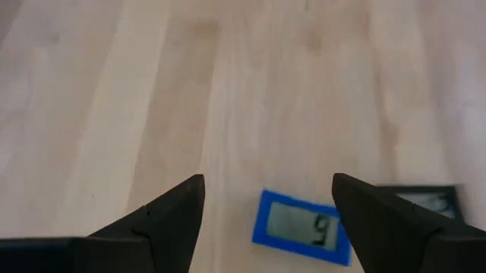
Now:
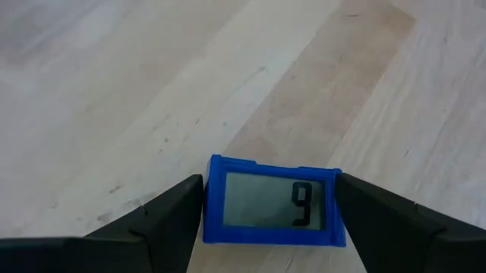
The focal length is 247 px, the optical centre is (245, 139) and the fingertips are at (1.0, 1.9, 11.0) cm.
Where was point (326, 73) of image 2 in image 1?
[176, 90]
